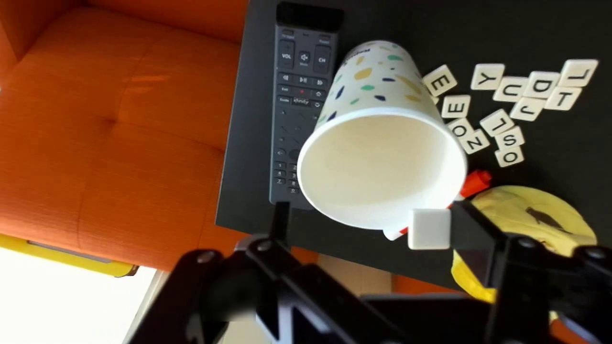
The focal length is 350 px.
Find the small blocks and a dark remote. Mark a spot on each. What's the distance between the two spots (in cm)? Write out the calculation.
Small blocks: at (519, 96), depth ~ 26.3 cm
Dark remote: at (303, 110), depth ~ 27.0 cm
Offset across the image ~ 16.1 cm
Depth offset = 27.0 - 26.3 = 0.7 cm
Distance = sqrt(offset across the image**2 + depth offset**2) = sqrt(16.1**2 + 0.7**2) = 16.1 cm
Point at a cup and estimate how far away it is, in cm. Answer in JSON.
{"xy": [382, 163], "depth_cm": 24.2}
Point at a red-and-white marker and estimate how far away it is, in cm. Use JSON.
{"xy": [475, 183], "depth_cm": 31.4}
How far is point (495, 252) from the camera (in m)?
0.13
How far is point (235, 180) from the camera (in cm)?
36.8
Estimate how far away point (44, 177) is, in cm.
56.1
